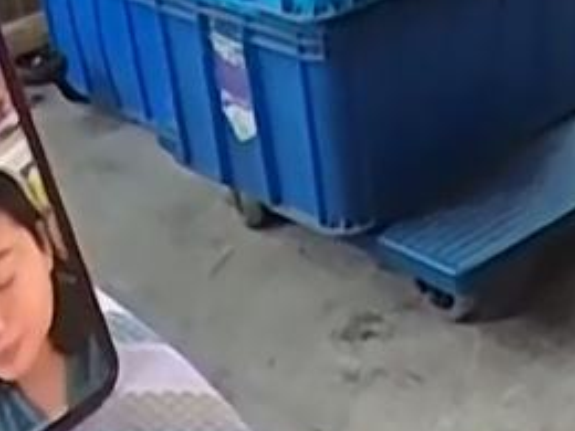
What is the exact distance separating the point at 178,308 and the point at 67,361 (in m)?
1.523

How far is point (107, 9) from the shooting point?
2488 mm

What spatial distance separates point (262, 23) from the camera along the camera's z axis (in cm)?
170.1

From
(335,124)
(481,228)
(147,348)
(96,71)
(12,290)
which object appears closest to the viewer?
(12,290)

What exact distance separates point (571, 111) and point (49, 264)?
1731 mm

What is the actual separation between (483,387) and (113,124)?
1100mm

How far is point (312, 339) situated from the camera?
6.232ft

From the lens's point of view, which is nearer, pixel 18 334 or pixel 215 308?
pixel 18 334

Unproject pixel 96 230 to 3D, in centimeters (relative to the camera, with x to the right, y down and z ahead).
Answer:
(-30.4, 2.5, 205.9)

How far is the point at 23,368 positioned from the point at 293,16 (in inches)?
49.91

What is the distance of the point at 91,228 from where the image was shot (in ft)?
6.781

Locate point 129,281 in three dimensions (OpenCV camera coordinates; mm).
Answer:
(-245, 103, 2004)

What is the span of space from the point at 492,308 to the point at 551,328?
0.316 ft

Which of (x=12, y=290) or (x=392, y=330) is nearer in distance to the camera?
(x=12, y=290)

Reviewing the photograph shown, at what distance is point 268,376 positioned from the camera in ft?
5.989

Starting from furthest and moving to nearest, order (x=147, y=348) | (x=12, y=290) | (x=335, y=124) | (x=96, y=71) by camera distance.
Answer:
(x=96, y=71) > (x=335, y=124) > (x=147, y=348) > (x=12, y=290)

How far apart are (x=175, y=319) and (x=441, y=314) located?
402 millimetres

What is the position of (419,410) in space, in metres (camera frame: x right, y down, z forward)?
(0.174, 0.257, 1.706)

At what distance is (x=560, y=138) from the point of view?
2070 mm

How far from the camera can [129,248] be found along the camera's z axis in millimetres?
2056

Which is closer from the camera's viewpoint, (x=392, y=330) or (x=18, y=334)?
(x=18, y=334)

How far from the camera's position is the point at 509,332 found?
1.806 m

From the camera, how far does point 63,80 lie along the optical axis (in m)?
2.650
